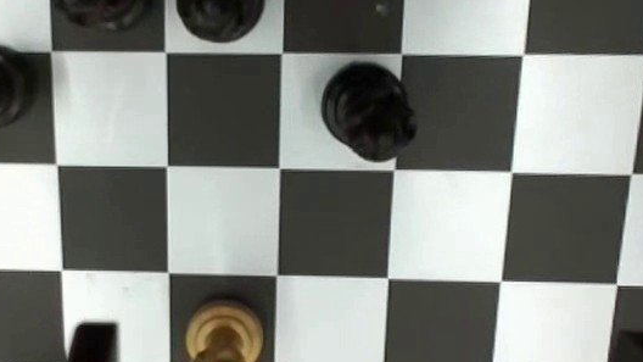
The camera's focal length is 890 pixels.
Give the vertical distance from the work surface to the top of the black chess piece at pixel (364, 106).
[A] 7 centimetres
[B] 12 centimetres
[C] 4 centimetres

[A]

